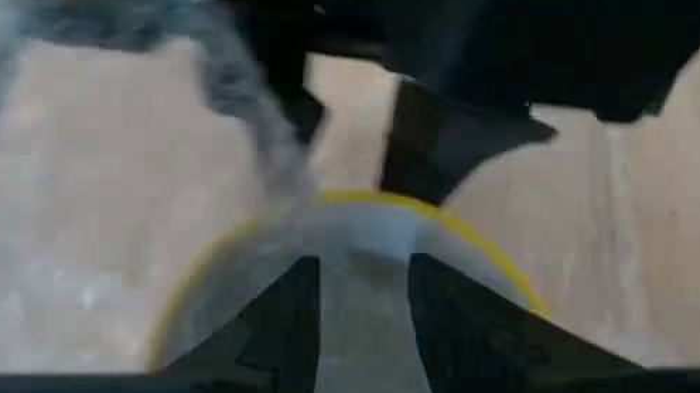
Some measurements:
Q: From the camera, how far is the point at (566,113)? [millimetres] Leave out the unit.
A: 253
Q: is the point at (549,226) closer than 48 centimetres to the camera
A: yep
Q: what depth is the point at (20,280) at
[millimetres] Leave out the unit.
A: 189
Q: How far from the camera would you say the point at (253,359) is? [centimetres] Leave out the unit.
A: 5.9
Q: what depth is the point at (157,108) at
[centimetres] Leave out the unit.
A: 23.0
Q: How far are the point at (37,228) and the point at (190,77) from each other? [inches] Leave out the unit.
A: 4.1
